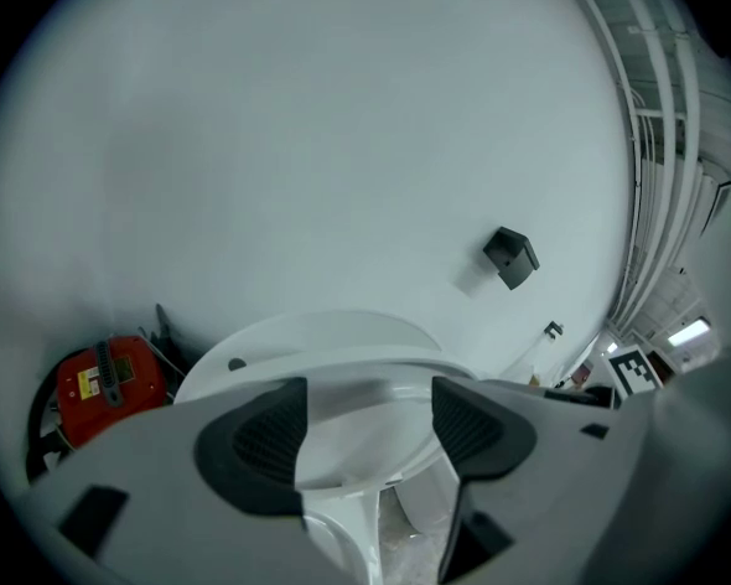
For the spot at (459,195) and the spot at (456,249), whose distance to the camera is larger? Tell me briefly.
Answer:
The spot at (456,249).
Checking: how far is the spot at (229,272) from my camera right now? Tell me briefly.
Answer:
Somewhere near 15.2 inches.
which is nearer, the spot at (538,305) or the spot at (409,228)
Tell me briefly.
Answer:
The spot at (409,228) is closest.
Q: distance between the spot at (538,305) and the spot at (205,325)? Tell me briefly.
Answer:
Just about 56.7 inches.
